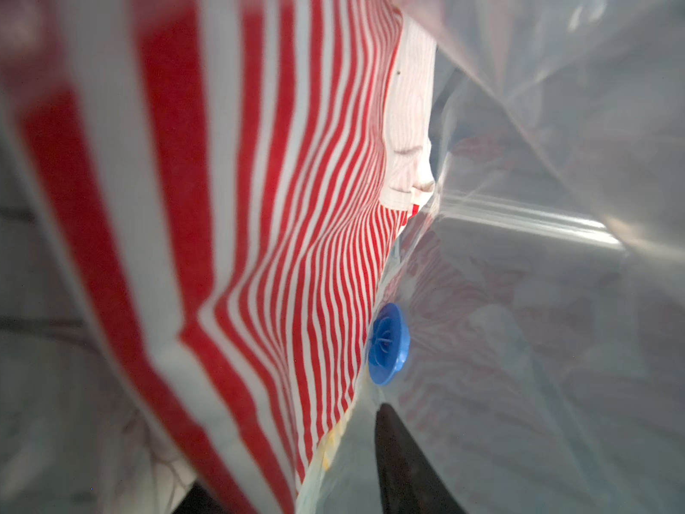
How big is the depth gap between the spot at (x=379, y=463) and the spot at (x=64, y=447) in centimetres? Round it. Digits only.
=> 3
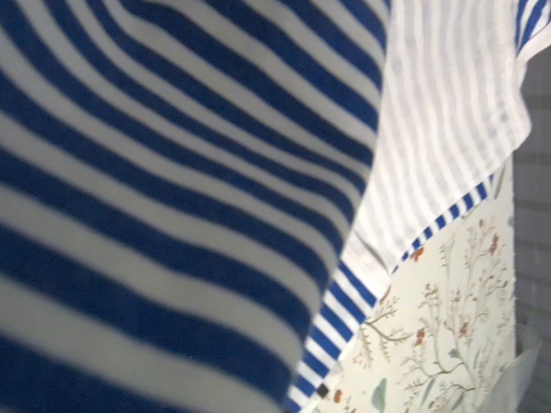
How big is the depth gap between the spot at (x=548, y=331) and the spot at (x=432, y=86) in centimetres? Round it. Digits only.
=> 35
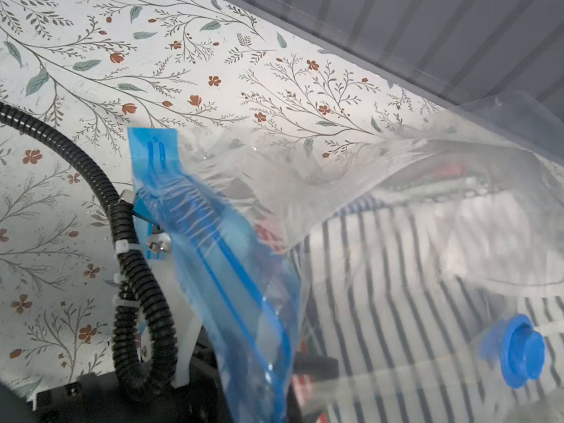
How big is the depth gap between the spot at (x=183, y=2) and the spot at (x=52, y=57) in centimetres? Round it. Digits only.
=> 9
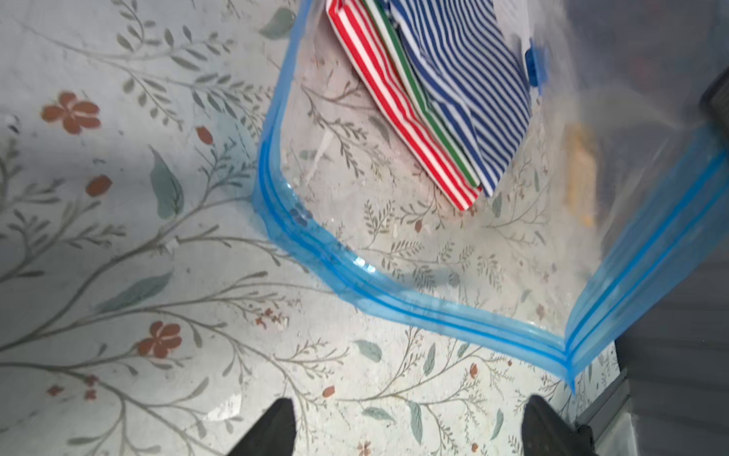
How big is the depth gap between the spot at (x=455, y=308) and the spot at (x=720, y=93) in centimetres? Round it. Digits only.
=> 19
